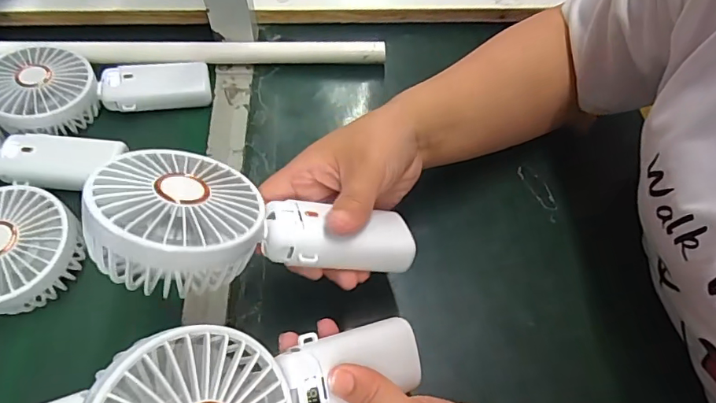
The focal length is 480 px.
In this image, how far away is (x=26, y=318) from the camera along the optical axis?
334mm

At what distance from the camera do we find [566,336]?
1.122ft

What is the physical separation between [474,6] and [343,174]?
31.8 cm

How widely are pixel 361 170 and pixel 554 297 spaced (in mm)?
187

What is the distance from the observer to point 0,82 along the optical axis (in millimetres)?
399

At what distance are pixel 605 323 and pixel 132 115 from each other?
436mm

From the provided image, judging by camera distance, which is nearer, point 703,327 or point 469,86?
point 703,327

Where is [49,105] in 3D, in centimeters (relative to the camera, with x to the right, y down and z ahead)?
(-26.2, -8.1, 41.1)

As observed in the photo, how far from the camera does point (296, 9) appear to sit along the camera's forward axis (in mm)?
497

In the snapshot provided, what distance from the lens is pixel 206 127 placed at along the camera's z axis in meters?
0.465

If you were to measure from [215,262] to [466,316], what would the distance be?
19.6cm

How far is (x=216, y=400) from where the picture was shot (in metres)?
0.199

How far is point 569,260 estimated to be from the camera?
0.374m

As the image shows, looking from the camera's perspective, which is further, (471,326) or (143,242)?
(471,326)

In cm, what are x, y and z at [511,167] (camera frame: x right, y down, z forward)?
(13.9, -3.1, 42.7)

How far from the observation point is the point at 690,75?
0.247 m

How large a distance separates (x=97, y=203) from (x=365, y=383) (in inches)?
6.18

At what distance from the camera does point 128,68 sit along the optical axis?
439 millimetres

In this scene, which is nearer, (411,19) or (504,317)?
(504,317)

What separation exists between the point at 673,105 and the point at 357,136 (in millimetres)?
178

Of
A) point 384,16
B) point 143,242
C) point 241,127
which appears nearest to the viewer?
point 143,242

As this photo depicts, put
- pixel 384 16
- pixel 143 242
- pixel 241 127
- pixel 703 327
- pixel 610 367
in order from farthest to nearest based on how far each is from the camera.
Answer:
pixel 384 16
pixel 241 127
pixel 610 367
pixel 703 327
pixel 143 242

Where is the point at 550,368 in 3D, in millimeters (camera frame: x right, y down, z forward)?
(136, 118, 329)
